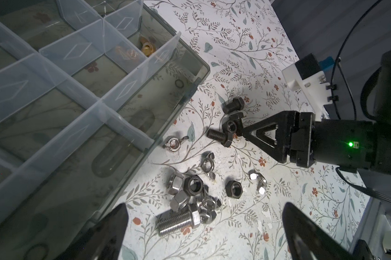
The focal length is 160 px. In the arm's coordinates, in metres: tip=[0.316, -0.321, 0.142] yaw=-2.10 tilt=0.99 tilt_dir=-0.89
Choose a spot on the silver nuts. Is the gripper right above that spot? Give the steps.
Silver nuts: pixel (174, 187)
Going straight down, the gripper lands at: (158, 205)
Offset right in the picture ≈ 0.013 m
Offset up in the picture ≈ 0.018 m
Picture right, in the arm's axes = (cos(yaw), sin(yaw)) = (cos(-2.10), sin(-2.10)) = (-0.505, -0.863)
Picture up, in the arm's axes = (-sin(yaw), cos(yaw)) = (0.863, -0.505)
Move = offset right × picture right + offset up × picture up = 0.013 × (-0.505, -0.863) + 0.018 × (0.863, -0.505) = (0.009, -0.020) m
New position = tip + move = (0.316, -0.321) + (0.009, -0.020) = (0.325, -0.341) m
Distance to move = √(0.009² + (-0.020)²) = 0.022 m
Lined up (within 0.02 m)? 0.022 ≥ 0.02, so no
